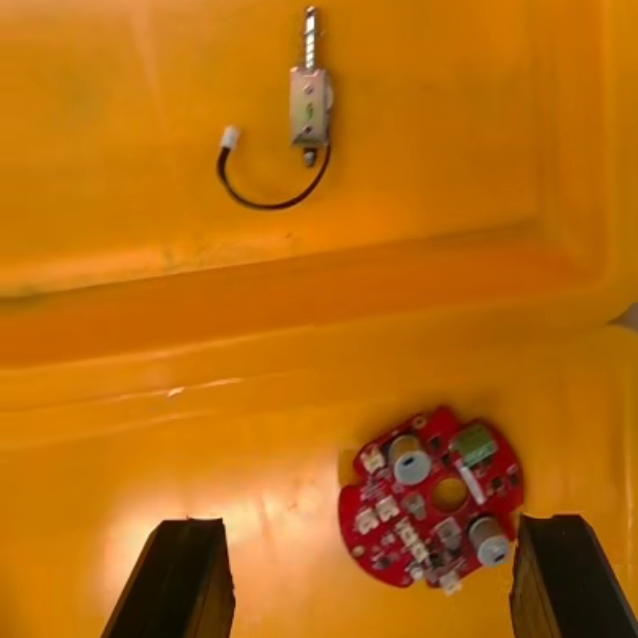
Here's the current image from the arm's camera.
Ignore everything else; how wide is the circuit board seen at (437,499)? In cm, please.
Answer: Approximately 9.1 cm
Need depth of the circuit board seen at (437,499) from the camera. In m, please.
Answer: Approximately 0.309 m
